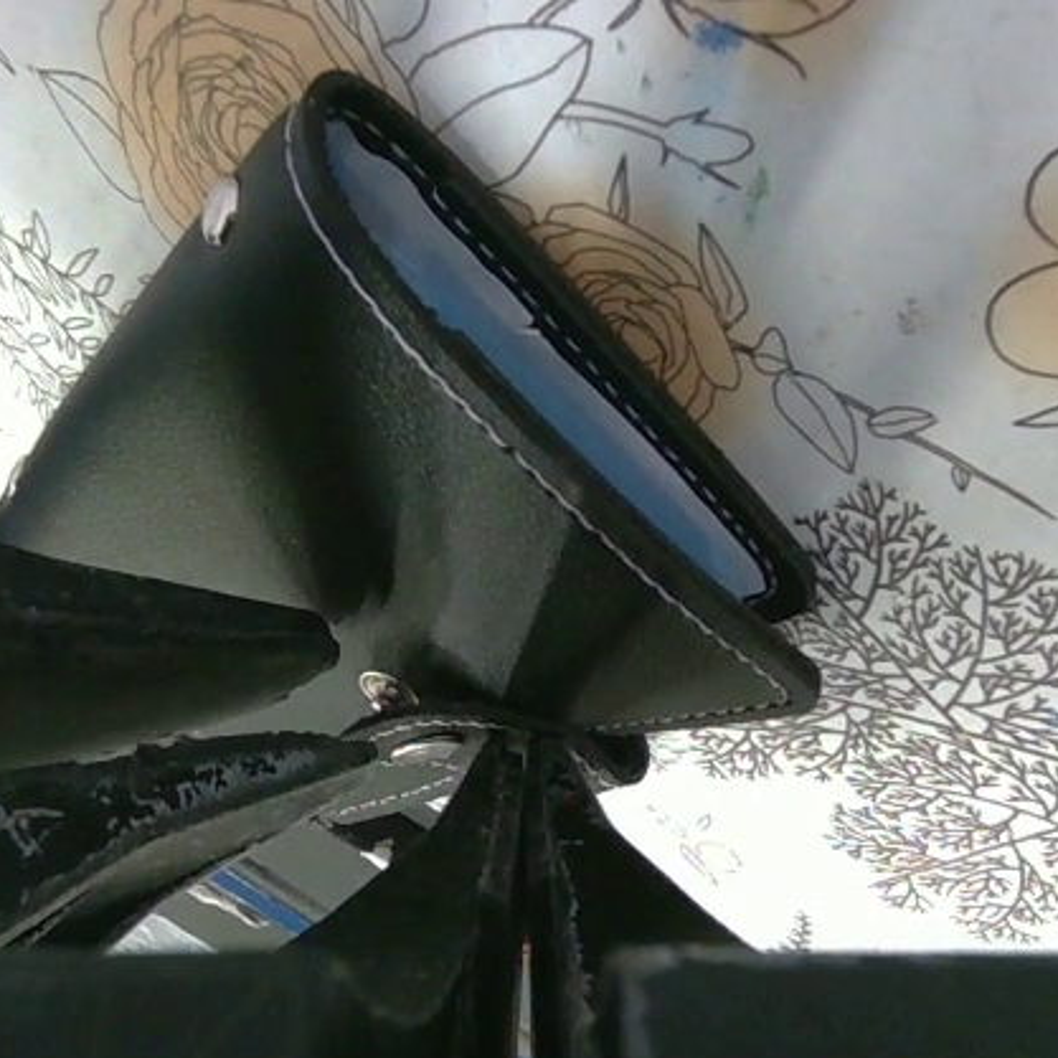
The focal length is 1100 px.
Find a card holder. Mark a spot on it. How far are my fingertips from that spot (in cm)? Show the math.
Where the fingertips would meet: pixel (527, 757), depth ≈ 14.9 cm
Card holder: pixel (318, 455), depth ≈ 11.9 cm
Ahead = object depth - fingertip depth = 11.9 - 14.9 = -3.0 cm
Right of the fingertips ≈ -2.2 cm
Down from the fingertips ≈ -3.6 cm
Distance = sqrt(ahead^2 + right^2 + down^2) = sqrt((-3.0)^2 + (-2.2)^2 + (-3.6)^2) = 5.2 cm
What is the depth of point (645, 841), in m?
0.175
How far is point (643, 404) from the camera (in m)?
0.109
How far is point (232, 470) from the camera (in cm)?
12.8
